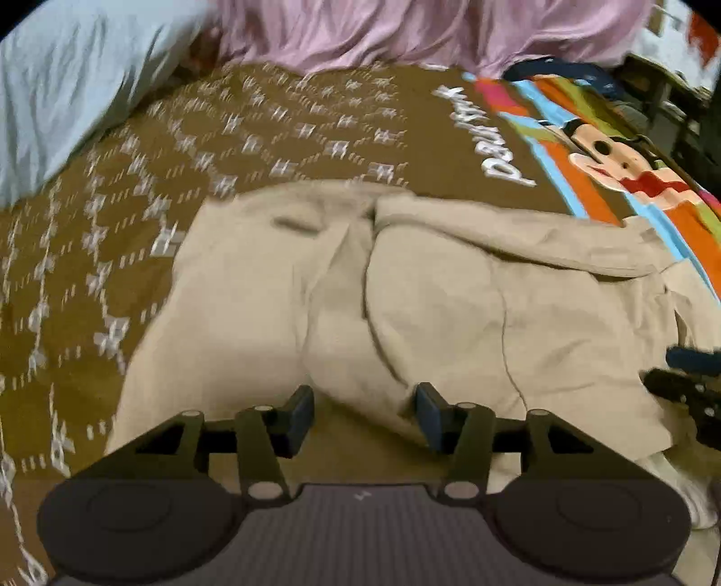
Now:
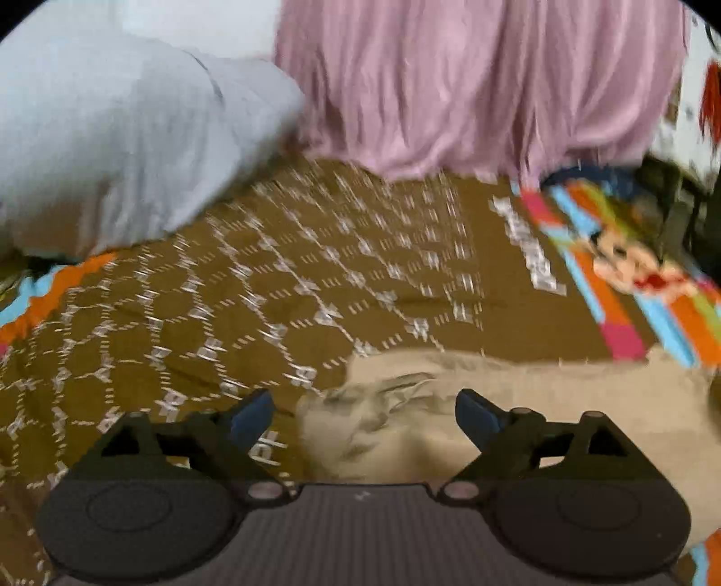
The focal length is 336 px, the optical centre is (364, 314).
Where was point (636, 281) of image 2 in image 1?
[625, 178]
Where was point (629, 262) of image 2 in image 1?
[615, 159]
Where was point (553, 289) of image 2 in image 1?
[515, 177]
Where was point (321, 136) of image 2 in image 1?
[244, 44]
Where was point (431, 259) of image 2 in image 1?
[336, 149]
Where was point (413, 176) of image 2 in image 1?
[338, 66]
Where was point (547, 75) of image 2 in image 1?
out of view
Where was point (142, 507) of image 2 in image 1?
on the gripper
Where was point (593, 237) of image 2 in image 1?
[567, 128]
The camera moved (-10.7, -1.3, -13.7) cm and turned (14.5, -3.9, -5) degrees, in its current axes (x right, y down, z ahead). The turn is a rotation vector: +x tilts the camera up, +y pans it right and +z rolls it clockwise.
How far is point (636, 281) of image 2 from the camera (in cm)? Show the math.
Match in image 1: (625, 178)
Lens distortion: too large to triangulate
Depth ≈ 58.7 cm
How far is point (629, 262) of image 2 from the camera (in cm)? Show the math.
Match in image 1: (615, 159)
Lens distortion: too large to triangulate
Depth ≈ 63.8 cm
